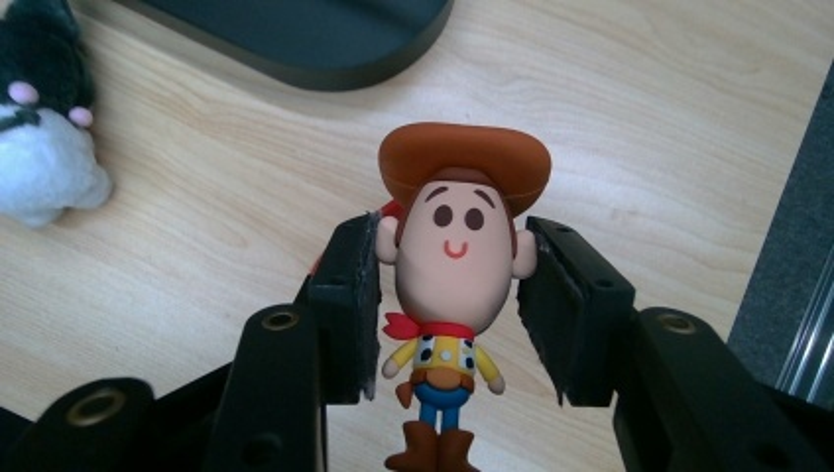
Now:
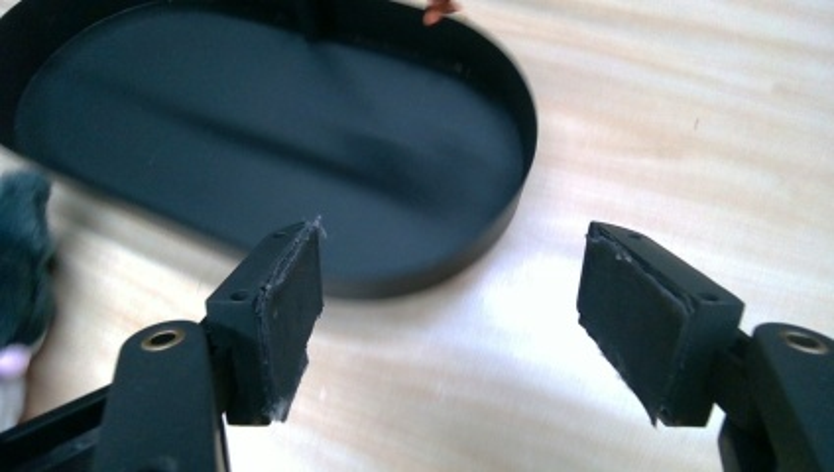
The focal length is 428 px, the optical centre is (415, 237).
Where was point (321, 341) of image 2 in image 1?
[298, 116]
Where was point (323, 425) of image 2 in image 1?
[302, 170]
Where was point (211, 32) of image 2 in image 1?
out of view
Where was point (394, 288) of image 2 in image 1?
[349, 78]
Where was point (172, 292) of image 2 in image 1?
[181, 75]
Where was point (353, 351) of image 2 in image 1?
[320, 123]
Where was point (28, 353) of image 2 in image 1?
[90, 111]
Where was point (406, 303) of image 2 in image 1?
[359, 92]
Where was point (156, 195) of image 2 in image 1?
out of view
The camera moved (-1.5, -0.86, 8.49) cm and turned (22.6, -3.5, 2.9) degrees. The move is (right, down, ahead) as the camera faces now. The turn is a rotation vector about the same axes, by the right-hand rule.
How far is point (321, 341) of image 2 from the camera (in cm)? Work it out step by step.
Match in image 1: (298, 116)
Lens distortion: small
Corrected for the turn = (298, 116) rotated by (-22.6, 3.5, -2.9) degrees = (327, 294)
Shift in y = 294 − 341 = -47 px
Pixels from centre = 294 − 237 = 57 px
Depth = (focal length × move down − pixels from centre × move ahead) ÷ shift = (428 × (-0.86) − 57 × 8.49) ÷ (-47) = (-368.08 − 483.93) ÷ (-47) = -852.01 ÷ (-47) = 18.1 cm
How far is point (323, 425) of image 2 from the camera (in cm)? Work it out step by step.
Match in image 1: (302, 170)
Lens distortion: small
Corrected for the turn = (302, 170) rotated by (-22.6, 3.5, -2.9) degrees = (329, 346)
Shift in y = 346 − 425 = -79 px
Pixels from centre = 346 − 237 = 109 px
Depth = (focal length × move down − pixels from centre × move ahead) ÷ shift = (428 × (-0.86) − 109 × 8.49) ÷ (-79) = (-368.08 − 925.41) ÷ (-79) = -1293.49 ÷ (-79) = 16.4 cm
